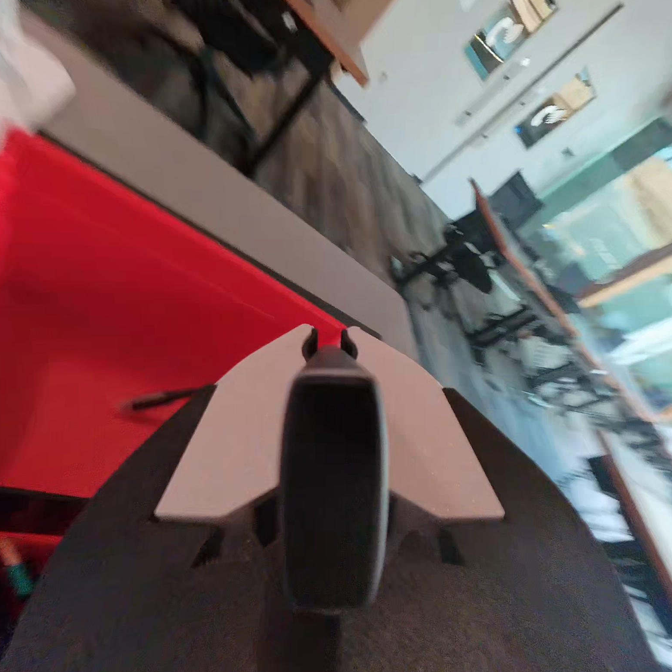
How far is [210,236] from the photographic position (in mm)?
371

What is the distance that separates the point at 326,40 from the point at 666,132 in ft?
16.293

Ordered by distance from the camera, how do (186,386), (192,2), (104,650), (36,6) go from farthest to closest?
(36,6) → (192,2) → (186,386) → (104,650)

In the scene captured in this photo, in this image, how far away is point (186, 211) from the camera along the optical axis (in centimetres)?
36.3

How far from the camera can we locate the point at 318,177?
254.6 cm

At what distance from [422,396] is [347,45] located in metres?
1.695

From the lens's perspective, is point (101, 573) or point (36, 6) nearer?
point (101, 573)

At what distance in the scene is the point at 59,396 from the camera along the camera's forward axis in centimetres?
20.1

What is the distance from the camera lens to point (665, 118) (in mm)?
4173

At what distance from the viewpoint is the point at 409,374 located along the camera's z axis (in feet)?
0.329

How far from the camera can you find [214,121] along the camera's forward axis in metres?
1.907

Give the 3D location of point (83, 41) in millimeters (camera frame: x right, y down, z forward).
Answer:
(-1043, -1210, 1481)

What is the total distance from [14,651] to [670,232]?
21.931 ft

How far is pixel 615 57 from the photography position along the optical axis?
387.3 cm

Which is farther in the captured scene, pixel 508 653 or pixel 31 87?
pixel 31 87

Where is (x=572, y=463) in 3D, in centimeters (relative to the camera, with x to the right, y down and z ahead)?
(250.0, 135.9, 367.8)

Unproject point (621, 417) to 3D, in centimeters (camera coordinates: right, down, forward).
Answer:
(352.4, 102.1, 433.9)

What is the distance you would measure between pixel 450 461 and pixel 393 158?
5093 mm

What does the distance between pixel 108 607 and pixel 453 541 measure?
5.5 centimetres

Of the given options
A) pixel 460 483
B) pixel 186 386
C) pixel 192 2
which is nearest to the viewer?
pixel 460 483

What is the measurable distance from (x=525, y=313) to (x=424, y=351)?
3.853ft

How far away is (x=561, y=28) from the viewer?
366.5 centimetres

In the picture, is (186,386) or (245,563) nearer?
(245,563)
